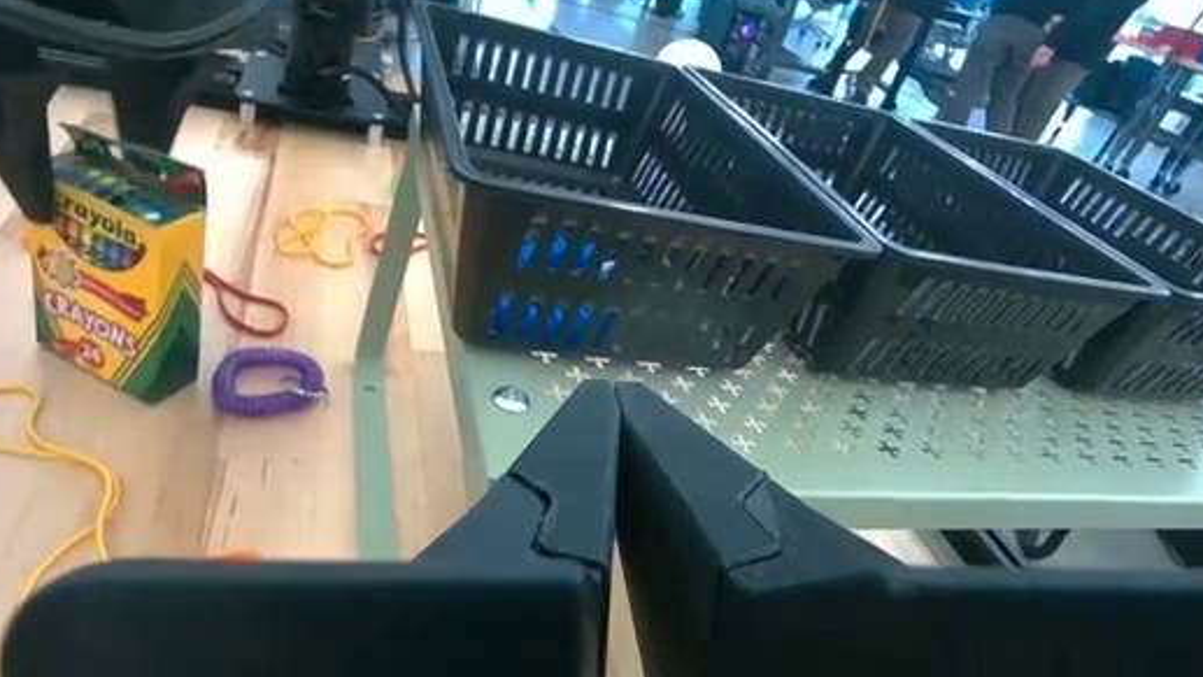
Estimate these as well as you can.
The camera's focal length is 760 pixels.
Question: Real dimensions only: which is smaller, the purple coil @ column 303, row 392 or the Crayola crayon box @ column 122, row 245? Format: JSON
Answer: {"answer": "purple coil"}

Question: State which way the purple coil @ column 303, row 392 must move sideways for it to be horizontally centred in the photo. Format: JSON
Answer: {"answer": "right"}

Question: In image coordinates, is the purple coil @ column 303, row 392 located right or left of the Crayola crayon box @ column 122, row 245? Format: JSON
Answer: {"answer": "right"}

Question: Image-space vertical direction of the Crayola crayon box @ column 122, row 245 relative to the purple coil @ column 303, row 392: up or down? Format: JSON
Answer: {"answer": "up"}

